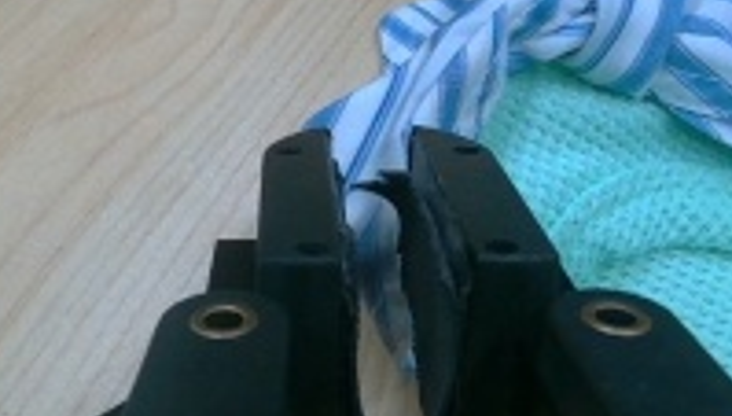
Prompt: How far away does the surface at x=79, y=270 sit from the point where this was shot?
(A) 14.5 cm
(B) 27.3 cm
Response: (A) 14.5 cm

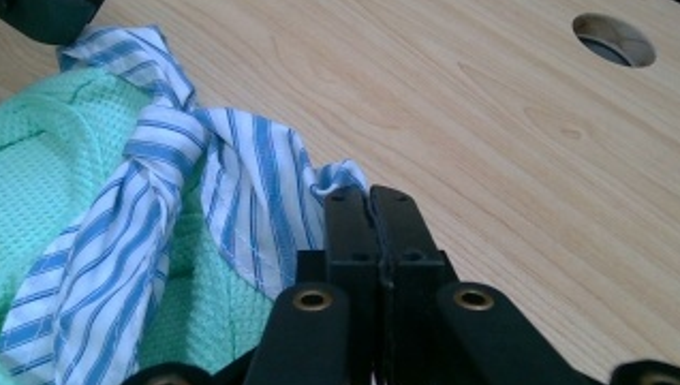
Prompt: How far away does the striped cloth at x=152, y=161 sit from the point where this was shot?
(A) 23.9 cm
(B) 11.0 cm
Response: (B) 11.0 cm

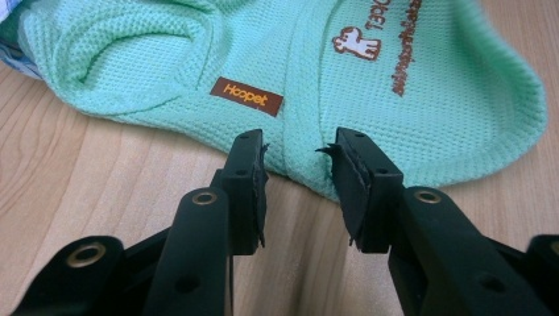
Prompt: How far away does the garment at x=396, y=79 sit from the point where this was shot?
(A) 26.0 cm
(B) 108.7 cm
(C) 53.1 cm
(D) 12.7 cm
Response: (D) 12.7 cm

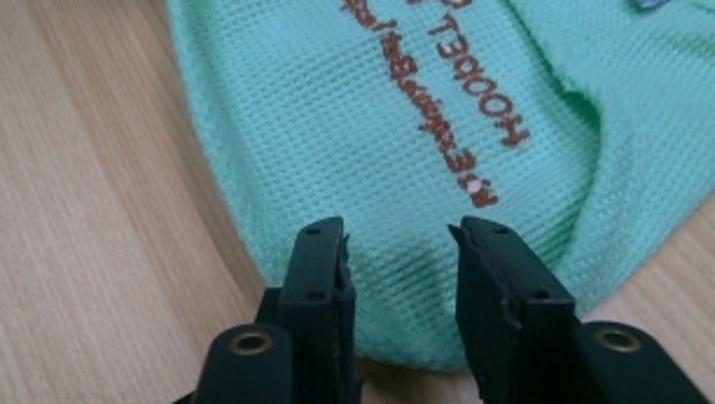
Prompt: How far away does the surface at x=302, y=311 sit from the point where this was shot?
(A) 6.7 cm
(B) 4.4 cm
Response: (A) 6.7 cm

